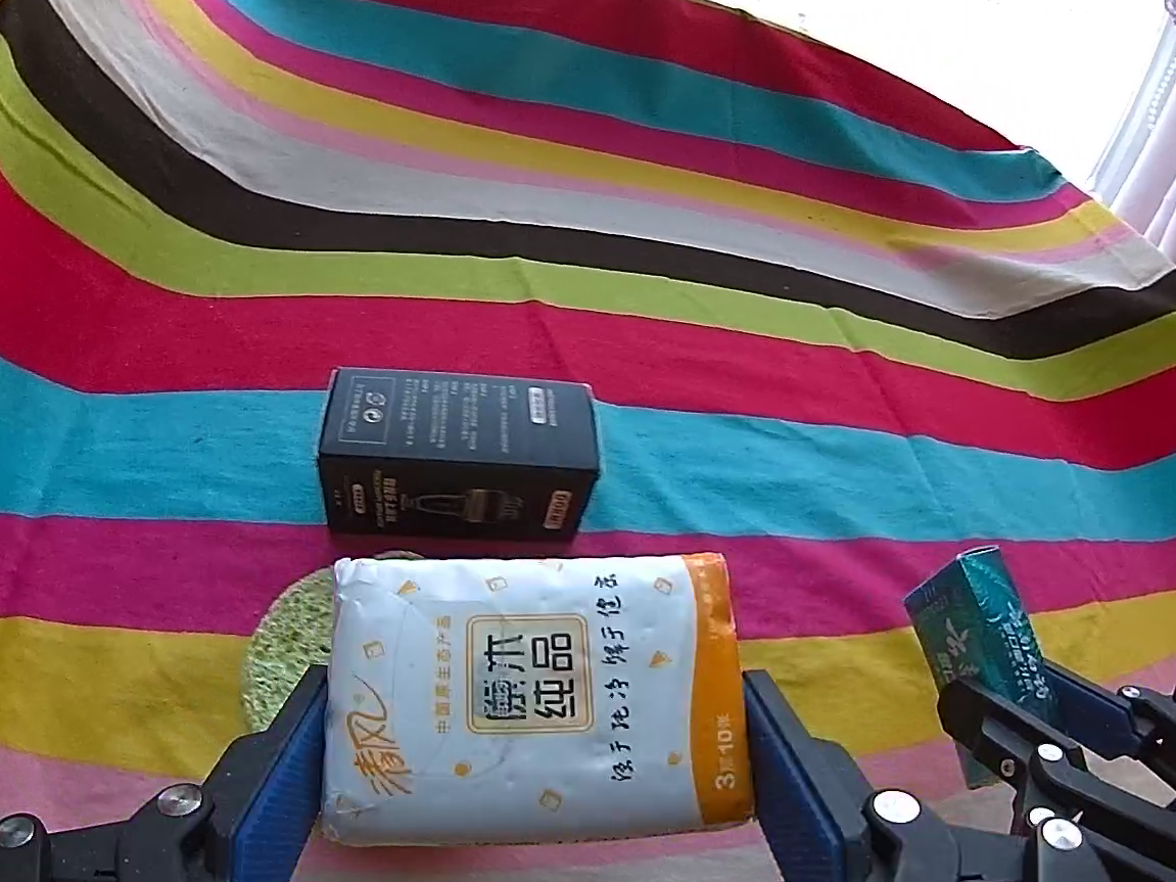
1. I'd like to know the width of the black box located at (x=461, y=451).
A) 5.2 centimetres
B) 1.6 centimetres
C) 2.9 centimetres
A
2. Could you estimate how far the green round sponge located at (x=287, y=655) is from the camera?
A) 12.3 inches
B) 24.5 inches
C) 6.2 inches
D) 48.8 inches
C
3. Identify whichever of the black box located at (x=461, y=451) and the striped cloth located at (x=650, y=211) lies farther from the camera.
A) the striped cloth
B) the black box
A
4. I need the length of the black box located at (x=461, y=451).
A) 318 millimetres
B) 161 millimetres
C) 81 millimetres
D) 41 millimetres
C
